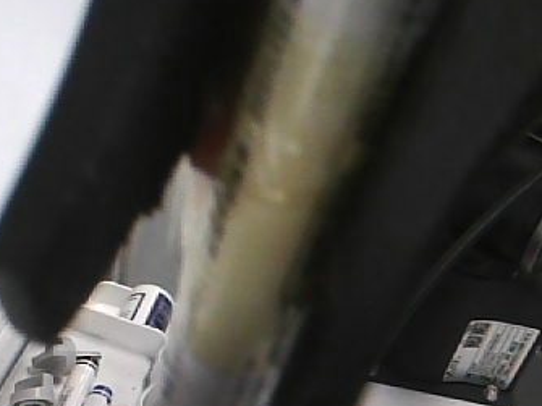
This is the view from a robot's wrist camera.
Camera distance of the spot at pixel (379, 209) (inches)?
=> around 2.8 inches
Compared with the spot at pixel (88, 322), is the spot at pixel (83, 159) closer to the camera?
=> yes
Estimate how far the spot at pixel (178, 76) lies from the spot at pixel (83, 159) in the physical scene. I need it in inches.
=> around 0.5 inches
